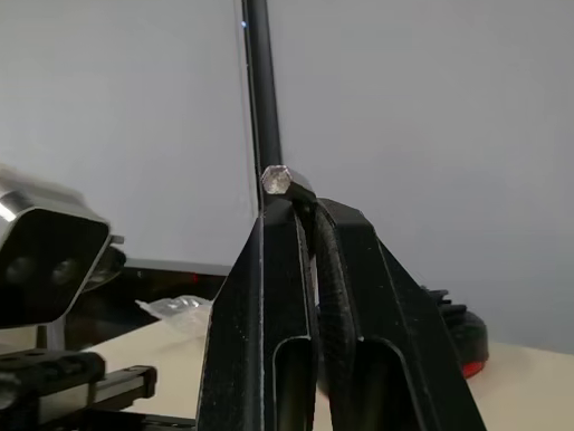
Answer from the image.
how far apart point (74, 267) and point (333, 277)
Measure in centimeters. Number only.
10.0
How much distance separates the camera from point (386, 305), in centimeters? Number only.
6.5
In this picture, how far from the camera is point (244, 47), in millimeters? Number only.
879
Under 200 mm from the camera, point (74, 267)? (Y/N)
Y.
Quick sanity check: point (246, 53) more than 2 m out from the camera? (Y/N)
N.
